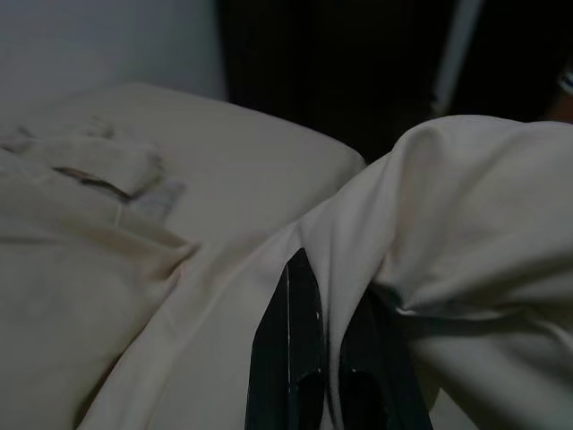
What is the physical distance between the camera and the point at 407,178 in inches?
3.63

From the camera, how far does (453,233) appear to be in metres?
0.080

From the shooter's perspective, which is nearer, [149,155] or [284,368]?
[284,368]

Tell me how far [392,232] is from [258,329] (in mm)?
37

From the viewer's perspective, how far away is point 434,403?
8.9cm

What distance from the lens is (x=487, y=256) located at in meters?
0.074

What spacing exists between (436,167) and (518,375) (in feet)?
0.158

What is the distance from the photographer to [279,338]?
0.245 ft

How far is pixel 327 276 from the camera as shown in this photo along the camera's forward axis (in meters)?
0.086

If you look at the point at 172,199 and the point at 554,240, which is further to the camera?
the point at 172,199

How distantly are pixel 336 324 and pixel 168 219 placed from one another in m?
0.571

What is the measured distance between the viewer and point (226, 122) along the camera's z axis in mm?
887

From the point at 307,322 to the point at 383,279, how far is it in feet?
0.065

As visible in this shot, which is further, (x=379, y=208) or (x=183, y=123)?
(x=183, y=123)

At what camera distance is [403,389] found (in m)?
0.067

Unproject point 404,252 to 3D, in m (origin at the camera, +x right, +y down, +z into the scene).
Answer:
(0.027, 0.009, 0.082)

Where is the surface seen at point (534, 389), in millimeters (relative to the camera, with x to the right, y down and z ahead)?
(50, 36, 73)

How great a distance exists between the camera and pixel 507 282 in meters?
0.073

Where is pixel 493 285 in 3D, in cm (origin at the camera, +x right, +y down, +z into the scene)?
(4.2, 1.5, 7.3)

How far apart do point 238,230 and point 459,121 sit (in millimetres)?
531

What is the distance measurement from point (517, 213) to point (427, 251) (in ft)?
0.064
